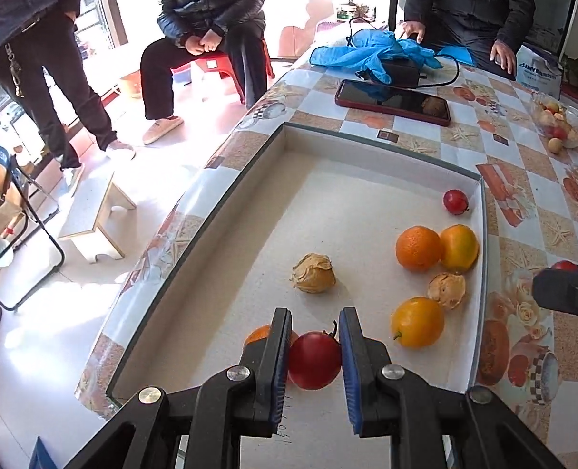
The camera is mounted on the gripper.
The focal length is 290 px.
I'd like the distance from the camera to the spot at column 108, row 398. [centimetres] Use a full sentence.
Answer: The z-distance from the camera to the spot at column 108, row 398 is 13.8 centimetres.
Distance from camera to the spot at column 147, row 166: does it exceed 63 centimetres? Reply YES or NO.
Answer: YES.
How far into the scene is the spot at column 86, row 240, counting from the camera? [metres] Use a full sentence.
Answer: The spot at column 86, row 240 sits 0.825 metres from the camera.
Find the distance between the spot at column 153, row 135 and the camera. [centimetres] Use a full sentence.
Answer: From the viewpoint of this photo, the spot at column 153, row 135 is 128.2 centimetres away.
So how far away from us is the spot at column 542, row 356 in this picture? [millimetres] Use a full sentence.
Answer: In camera coordinates, the spot at column 542, row 356 has a depth of 154 millimetres.
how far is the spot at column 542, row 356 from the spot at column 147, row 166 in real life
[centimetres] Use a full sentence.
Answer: The straight-line distance between the spot at column 147, row 166 and the spot at column 542, row 356 is 141.2 centimetres.
